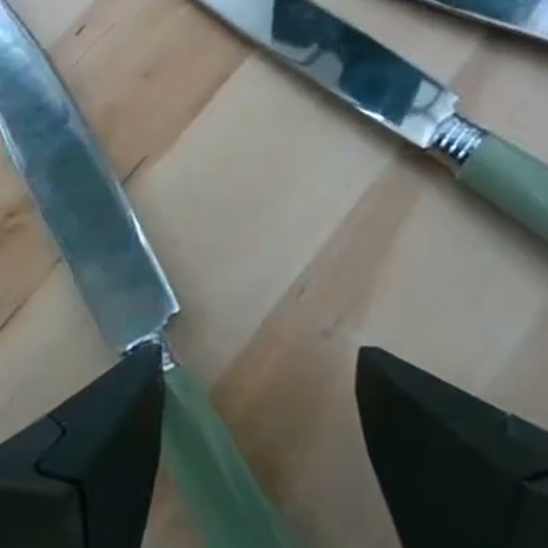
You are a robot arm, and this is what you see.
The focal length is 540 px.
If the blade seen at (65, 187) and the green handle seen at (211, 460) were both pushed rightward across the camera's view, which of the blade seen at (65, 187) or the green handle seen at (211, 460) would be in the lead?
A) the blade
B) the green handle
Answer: B) the green handle
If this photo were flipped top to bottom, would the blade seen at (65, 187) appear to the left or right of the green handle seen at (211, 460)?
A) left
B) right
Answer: A) left
